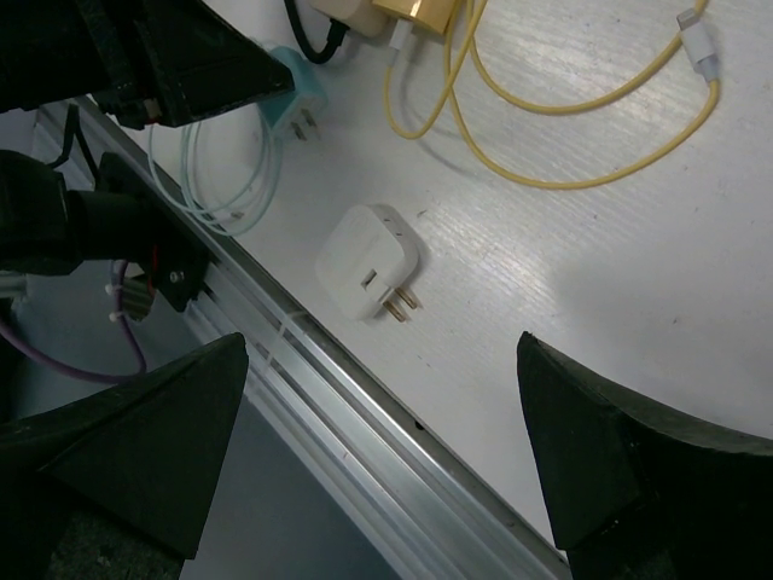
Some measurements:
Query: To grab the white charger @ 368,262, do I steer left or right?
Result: left
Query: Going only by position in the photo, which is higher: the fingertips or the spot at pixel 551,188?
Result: the spot at pixel 551,188
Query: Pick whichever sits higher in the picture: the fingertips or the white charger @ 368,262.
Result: the white charger @ 368,262
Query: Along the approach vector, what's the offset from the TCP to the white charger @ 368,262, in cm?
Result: 11.9
